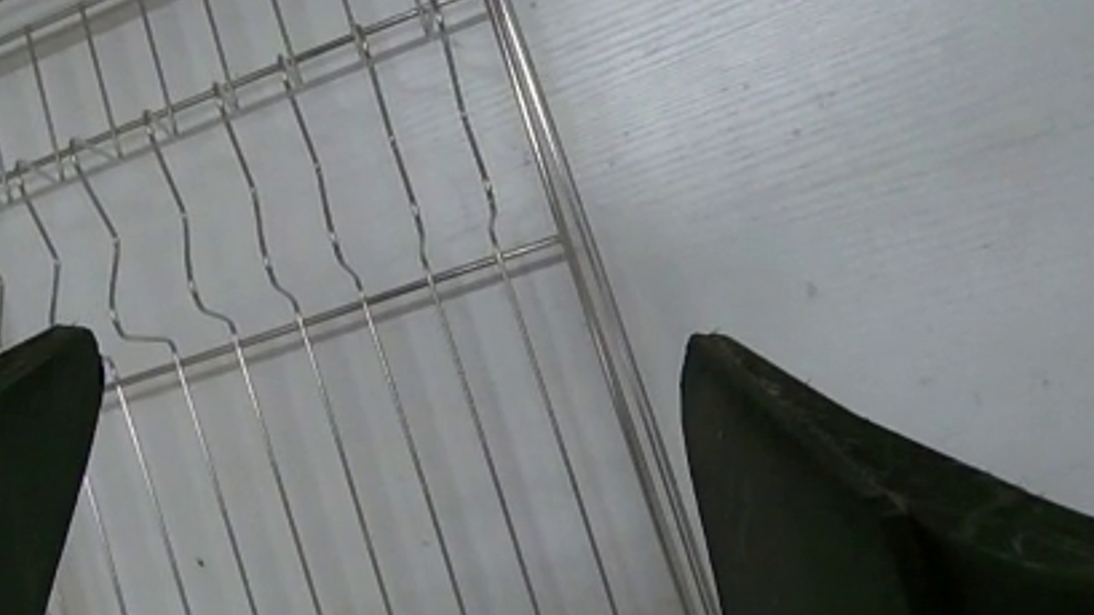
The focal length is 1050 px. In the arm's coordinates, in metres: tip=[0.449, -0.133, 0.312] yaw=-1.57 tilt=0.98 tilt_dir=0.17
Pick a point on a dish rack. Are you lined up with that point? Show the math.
Dish rack: pixel (183, 92)
Going straight down, the gripper lands at: (582, 327)
Offset right in the image ~ -0.183 m
Offset up in the image ~ 0.107 m
Image right, in the arm's axes = (cos(yaw), sin(yaw)) = (cos(-1.57), sin(-1.57)) = (0.001, -1.000)
Image up, in the arm's axes = (-sin(yaw), cos(yaw)) = (1.000, 0.001)
Move = offset right * image right + offset up * image up = -0.183 * (0.001, -1.000) + 0.107 * (1.000, 0.001) = (0.107, 0.183) m
Goal = tip + move = (0.449, -0.133) + (0.107, 0.183) = (0.556, 0.050) m
Distance to move = sqrt(0.107**2 + 0.183**2) = 0.212 m
Lined up (within 0.02 m)? 0.212 >= 0.02, so no
